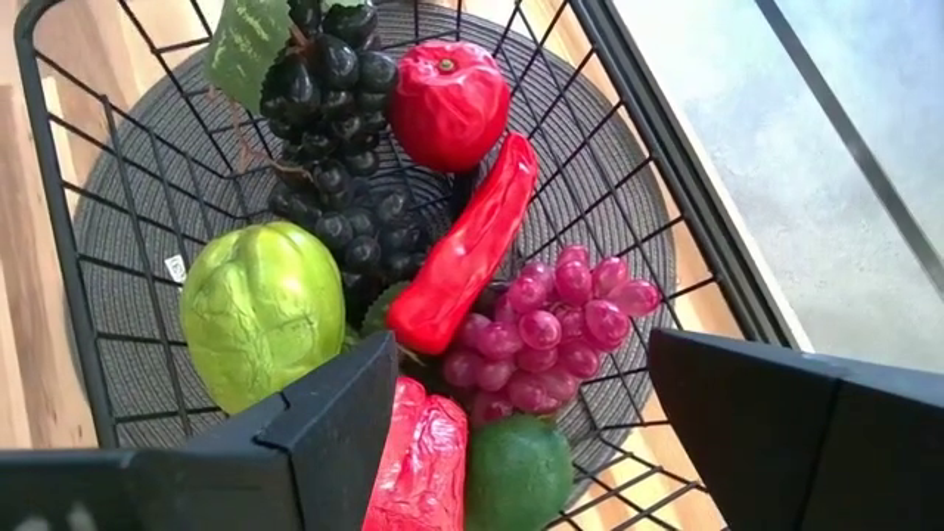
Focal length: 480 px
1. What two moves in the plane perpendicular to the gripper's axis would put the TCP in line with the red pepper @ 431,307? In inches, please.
left by 1.3 in, down by 1.5 in
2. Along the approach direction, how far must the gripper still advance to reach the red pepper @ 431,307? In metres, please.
0.101 m
